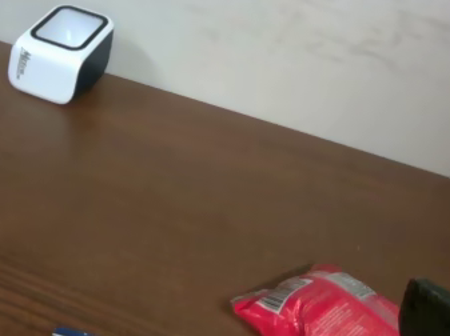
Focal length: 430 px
Depth estimate for the packet located at (321, 316), please.
(A) 13 centimeters (B) 41 centimeters (C) 19 centimeters (D) 28 centimeters
D
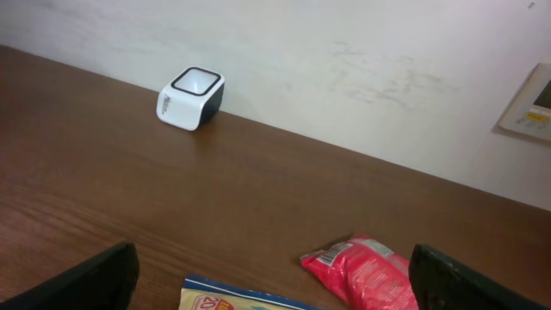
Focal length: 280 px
Depth estimate for the packet located at (358, 268), please.
(A) 120 centimeters (B) 58 centimeters (C) 28 centimeters (D) 250 centimeters
C
